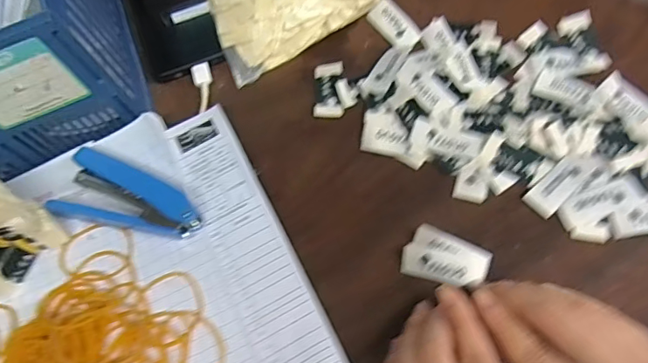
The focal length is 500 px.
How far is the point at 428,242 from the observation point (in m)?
0.30

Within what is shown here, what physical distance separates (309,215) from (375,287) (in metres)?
0.07

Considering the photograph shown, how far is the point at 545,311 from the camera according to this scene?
9.86 inches

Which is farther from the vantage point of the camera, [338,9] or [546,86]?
[338,9]

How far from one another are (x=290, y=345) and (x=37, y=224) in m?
0.17

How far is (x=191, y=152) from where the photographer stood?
34.3 centimetres

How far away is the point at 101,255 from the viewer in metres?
0.32

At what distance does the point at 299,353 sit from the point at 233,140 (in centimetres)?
14.6

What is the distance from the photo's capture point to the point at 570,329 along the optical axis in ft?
0.80

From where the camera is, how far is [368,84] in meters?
0.37

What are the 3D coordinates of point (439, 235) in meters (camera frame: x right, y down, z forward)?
(0.072, 0.033, 0.305)

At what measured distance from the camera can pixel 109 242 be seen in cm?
32.3

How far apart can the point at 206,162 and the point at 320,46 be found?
0.436 ft

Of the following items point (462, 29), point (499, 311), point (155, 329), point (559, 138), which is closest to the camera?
point (499, 311)

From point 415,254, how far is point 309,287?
0.222 feet

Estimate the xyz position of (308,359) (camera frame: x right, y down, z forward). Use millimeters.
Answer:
(-9, 102, 284)

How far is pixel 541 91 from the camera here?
33.9cm

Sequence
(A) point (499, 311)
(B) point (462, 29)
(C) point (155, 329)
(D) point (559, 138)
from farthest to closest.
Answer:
(B) point (462, 29) → (D) point (559, 138) → (C) point (155, 329) → (A) point (499, 311)

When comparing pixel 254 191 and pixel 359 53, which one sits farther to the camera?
pixel 359 53

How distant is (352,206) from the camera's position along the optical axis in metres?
0.34

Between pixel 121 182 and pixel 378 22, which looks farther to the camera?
pixel 378 22

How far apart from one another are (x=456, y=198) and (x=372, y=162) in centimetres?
6.3

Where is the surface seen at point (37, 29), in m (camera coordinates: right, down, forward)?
(-0.153, -0.081, 0.279)
